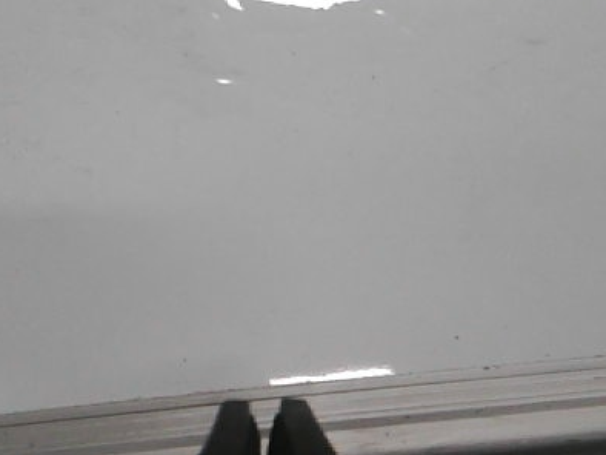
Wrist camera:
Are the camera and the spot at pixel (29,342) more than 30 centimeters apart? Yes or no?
No.

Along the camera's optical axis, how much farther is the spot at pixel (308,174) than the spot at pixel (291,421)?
7.7 centimeters.

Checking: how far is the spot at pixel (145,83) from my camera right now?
Estimated at 18.0 centimeters.

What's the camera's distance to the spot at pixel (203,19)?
It's about 18.3 centimeters away.

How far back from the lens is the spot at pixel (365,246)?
Looks like 17.9 centimeters.

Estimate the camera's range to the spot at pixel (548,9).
Close to 19.0 centimeters.

